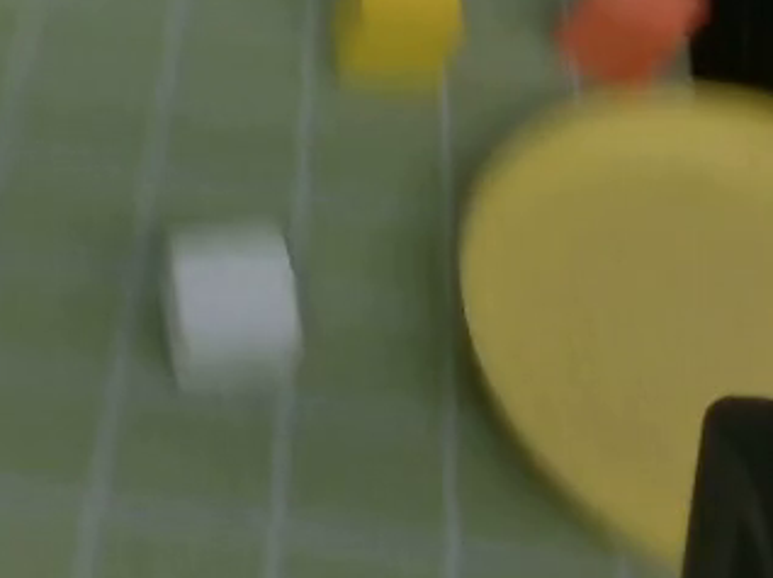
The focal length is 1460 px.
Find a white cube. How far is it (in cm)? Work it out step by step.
Location: (234, 331)
Edge pixels: (165, 314), (295, 300)
Size in the image = sqrt((295 - 165)**2 + (314 - 300)**2) = 131 px
Real size ~ 3.8 cm
Depth = focal length * real size / size in the image = 1460 * 3.8 / 131 = 42.4 cm
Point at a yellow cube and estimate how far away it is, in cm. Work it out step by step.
Location: (397, 10)
Edge pixels: (336, 12), (460, 12)
Size in the image = 460 - 336 = 124 px
Real size ~ 4.6 cm
Depth = focal length * real size / size in the image = 1460 * 4.6 / 124 = 54.2 cm
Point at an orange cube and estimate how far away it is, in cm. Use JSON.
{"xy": [640, 10], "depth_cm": 54.1}
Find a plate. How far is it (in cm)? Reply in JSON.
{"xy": [672, 248], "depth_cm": 50.2}
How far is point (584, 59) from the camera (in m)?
0.56
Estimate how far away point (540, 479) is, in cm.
43.6
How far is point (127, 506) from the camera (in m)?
0.41
